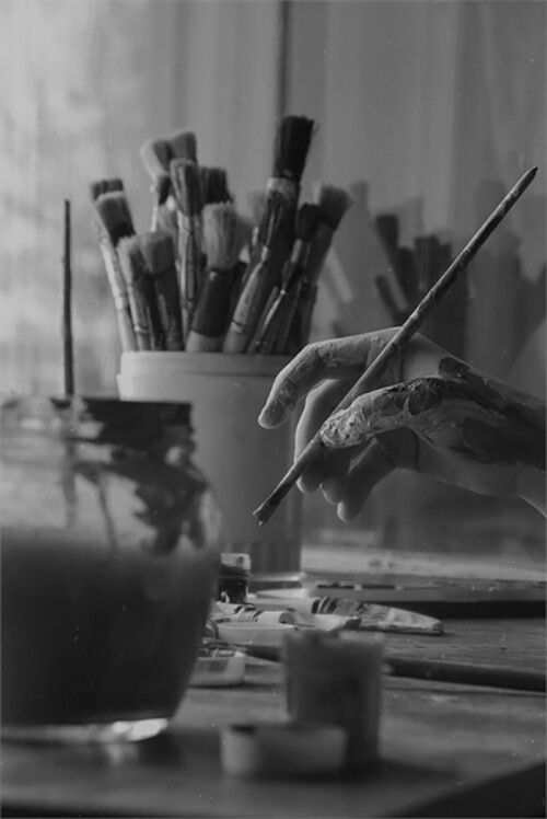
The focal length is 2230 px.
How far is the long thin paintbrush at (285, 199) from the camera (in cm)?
194.8
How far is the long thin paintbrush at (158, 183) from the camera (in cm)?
209.0
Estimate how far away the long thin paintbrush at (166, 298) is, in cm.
188.7
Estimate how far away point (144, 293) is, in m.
1.902
